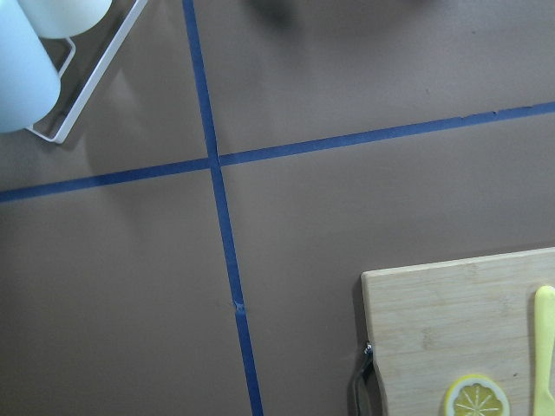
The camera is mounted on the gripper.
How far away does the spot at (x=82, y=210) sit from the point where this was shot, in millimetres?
367
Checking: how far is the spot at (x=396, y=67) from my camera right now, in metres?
0.379
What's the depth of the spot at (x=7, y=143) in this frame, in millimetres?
365
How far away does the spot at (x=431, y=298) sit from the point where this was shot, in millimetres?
362
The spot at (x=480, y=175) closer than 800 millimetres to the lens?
Yes.
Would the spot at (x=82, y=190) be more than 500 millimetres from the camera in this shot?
No.
